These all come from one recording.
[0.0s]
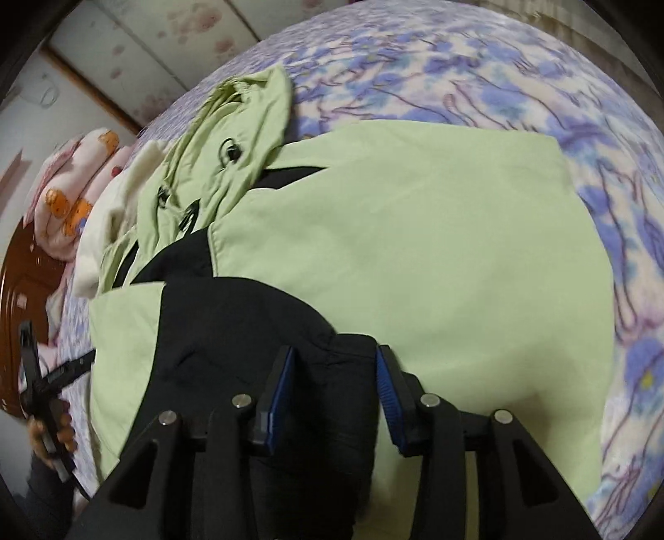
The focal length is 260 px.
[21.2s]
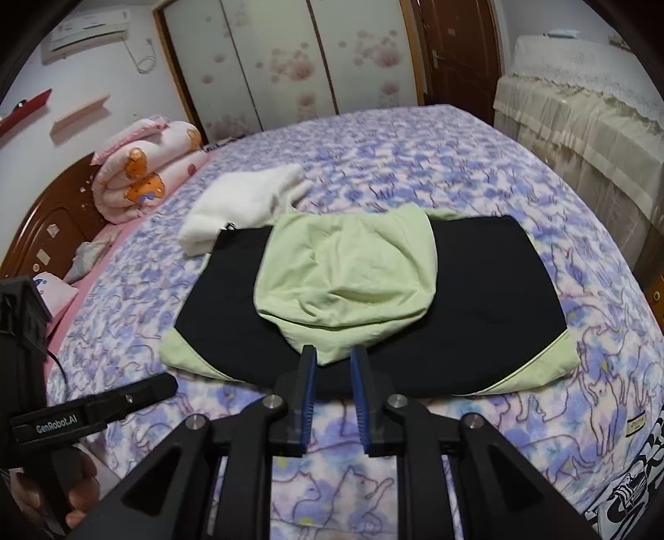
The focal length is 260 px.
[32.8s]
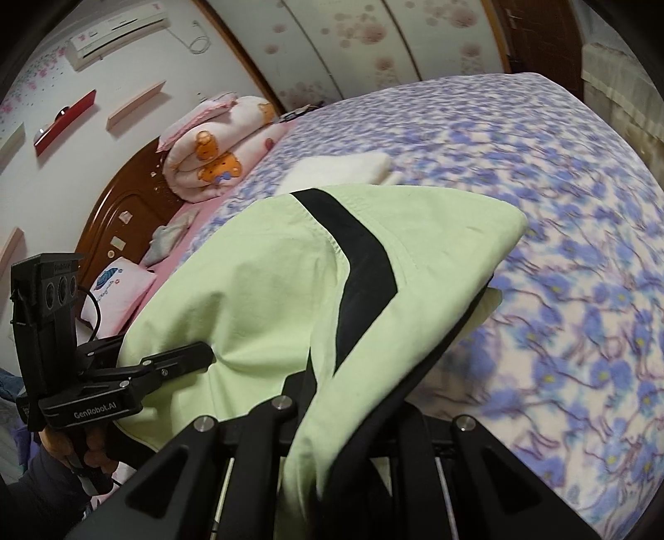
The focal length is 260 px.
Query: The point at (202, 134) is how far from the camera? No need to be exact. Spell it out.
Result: Eighty-nine centimetres
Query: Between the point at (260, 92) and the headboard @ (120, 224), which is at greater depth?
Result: The point at (260, 92)
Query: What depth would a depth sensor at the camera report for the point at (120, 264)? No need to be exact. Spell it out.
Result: Eighty-seven centimetres
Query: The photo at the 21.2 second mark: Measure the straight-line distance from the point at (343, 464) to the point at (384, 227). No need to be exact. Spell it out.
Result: Thirty-three centimetres
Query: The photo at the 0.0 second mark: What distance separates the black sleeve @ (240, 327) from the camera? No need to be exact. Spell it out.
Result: Fourteen centimetres
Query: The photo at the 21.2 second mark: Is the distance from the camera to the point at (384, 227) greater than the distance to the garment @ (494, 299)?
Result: Yes
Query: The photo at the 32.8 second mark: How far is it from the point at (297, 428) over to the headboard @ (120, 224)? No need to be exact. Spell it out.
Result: One hundred fifty-four centimetres
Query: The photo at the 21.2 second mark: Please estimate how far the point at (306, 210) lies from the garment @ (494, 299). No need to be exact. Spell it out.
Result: Forty-two centimetres
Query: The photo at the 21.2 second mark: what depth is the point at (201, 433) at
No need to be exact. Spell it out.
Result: Six centimetres
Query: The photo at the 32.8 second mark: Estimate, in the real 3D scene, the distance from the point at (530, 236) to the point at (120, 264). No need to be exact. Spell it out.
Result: One hundred forty-one centimetres
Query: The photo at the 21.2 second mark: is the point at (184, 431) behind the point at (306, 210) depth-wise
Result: No
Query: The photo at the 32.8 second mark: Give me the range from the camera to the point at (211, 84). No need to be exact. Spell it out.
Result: One hundred forty-one centimetres
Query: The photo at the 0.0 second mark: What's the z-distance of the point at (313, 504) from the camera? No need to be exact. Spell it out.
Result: Nine centimetres
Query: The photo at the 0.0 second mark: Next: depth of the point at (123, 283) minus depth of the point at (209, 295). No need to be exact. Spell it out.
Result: Eight centimetres
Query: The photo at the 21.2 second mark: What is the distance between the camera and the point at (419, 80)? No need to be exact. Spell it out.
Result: One hundred forty-eight centimetres
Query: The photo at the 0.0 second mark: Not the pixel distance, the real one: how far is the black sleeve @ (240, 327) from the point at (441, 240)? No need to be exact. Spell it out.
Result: Twelve centimetres
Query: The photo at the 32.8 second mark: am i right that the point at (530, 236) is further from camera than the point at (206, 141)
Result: No
